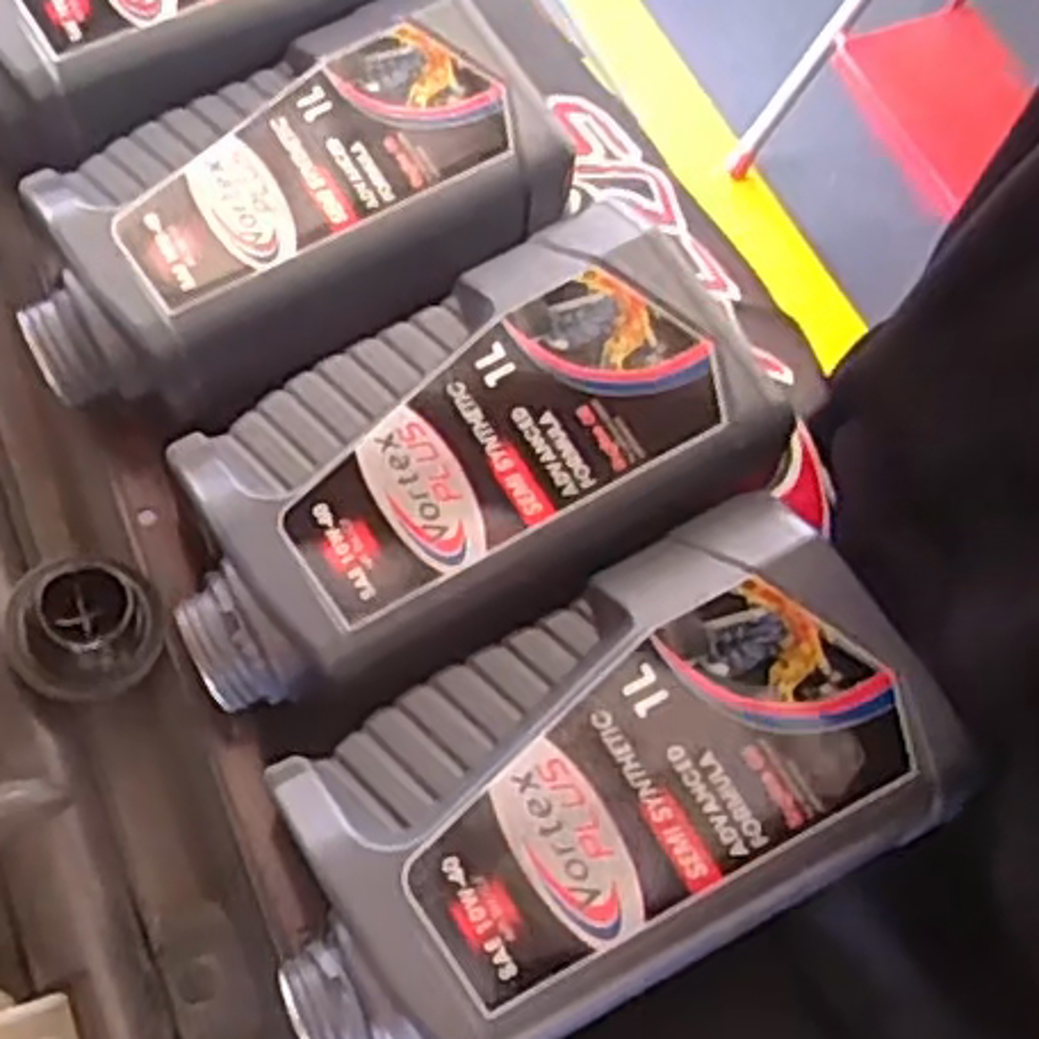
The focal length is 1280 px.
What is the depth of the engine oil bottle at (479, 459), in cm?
45.0
